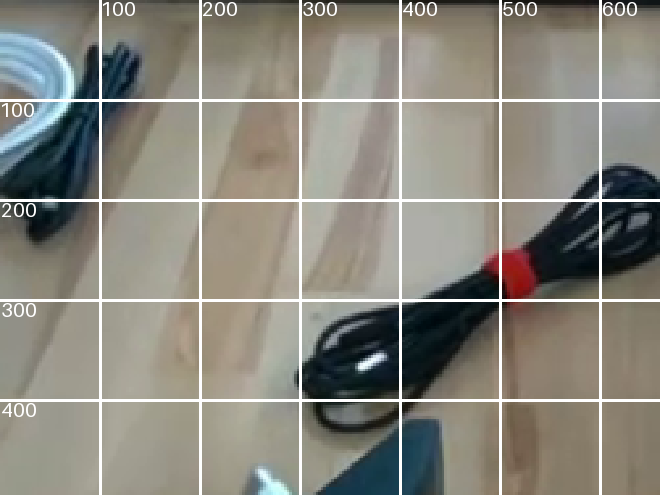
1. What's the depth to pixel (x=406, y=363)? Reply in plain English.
Depth: 35.2 cm.
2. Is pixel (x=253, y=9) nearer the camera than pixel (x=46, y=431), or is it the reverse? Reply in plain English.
Closer: pixel (x=46, y=431)
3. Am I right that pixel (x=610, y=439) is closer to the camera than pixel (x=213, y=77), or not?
Yes.
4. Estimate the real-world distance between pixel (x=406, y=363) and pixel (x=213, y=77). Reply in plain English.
~26.8 cm
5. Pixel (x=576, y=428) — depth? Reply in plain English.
It's about 33.4 cm away.
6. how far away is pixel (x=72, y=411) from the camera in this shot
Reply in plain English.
37.2 cm from the camera.
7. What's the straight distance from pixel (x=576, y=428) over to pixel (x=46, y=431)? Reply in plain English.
About 19.7 cm, straight-line.
